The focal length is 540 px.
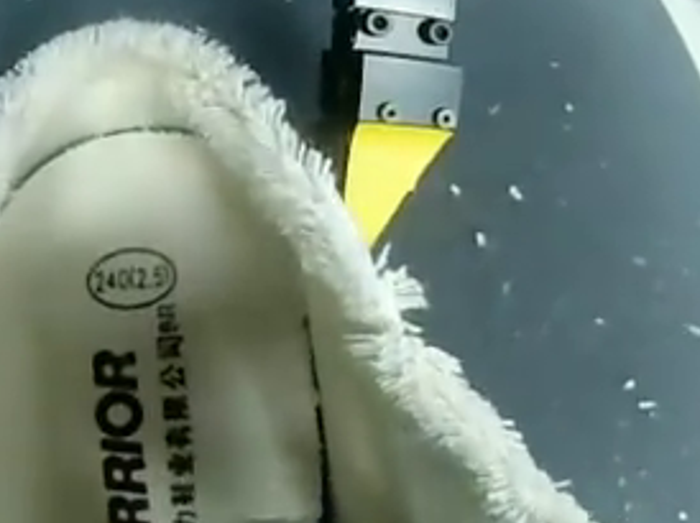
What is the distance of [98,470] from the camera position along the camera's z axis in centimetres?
9.1

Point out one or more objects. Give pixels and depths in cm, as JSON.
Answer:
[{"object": "insole", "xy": [136, 447], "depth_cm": 9.4}]

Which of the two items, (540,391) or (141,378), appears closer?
(141,378)

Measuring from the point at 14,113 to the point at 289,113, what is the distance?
7.3 centimetres

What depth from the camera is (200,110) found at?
0.09m

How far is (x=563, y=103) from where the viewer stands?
0.17 meters

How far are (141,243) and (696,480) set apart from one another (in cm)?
19.3

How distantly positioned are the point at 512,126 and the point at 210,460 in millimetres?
128

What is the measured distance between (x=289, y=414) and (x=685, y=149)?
194 millimetres

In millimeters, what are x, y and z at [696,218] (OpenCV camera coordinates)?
(135, -27, 182)

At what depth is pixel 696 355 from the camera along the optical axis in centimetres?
16.6

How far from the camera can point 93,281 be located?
9.5 centimetres

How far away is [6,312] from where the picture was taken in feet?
0.29

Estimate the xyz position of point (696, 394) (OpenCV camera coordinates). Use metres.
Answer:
(0.127, 0.038, 0.163)

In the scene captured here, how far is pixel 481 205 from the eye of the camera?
0.486 feet

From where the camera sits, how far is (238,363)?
10.0cm

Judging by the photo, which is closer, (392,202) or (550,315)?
(392,202)

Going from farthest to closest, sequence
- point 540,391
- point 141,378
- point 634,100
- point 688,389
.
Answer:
point 634,100 > point 688,389 > point 540,391 > point 141,378
